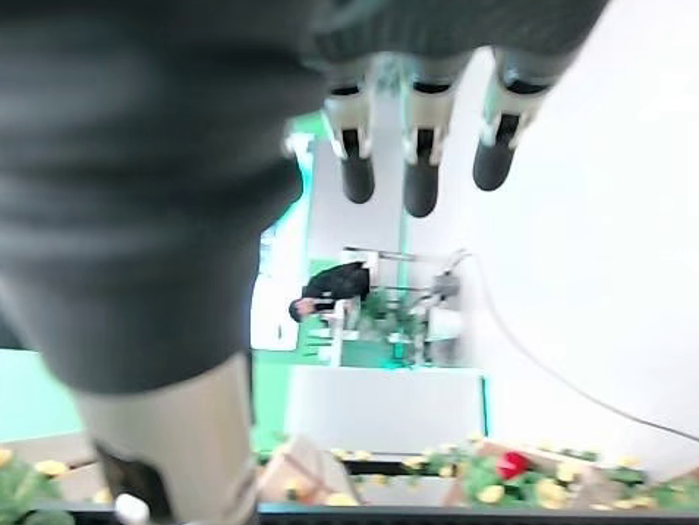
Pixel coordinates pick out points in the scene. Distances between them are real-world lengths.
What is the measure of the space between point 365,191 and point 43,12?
0.148 metres

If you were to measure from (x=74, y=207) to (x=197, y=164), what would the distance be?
0.017m

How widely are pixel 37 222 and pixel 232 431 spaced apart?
0.067m

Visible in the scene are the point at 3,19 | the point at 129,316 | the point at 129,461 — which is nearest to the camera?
the point at 3,19

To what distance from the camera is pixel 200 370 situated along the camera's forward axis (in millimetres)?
82

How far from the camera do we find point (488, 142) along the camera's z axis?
0.164m

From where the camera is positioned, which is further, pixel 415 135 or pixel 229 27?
pixel 415 135

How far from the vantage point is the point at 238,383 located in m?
0.105

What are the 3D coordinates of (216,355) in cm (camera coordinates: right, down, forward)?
(-2.5, 1.7, 8.5)

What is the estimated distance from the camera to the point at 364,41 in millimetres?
81

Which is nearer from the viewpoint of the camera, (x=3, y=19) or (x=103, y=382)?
(x=3, y=19)

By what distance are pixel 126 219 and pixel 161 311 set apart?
16 mm

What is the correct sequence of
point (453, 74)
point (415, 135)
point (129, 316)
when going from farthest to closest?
point (415, 135) > point (453, 74) > point (129, 316)

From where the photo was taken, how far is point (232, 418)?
0.355 feet

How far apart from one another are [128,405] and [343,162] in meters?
0.121

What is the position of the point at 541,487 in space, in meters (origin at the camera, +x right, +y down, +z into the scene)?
(0.316, 0.370, 0.727)

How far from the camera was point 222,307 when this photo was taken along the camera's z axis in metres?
0.078

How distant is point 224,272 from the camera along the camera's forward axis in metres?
0.074

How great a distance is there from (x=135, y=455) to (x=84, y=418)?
0.045ft

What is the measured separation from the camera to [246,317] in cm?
9.3

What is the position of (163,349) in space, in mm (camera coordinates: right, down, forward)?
(-31, 14, 76)

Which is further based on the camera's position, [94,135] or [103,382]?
[103,382]

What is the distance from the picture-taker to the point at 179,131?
59mm
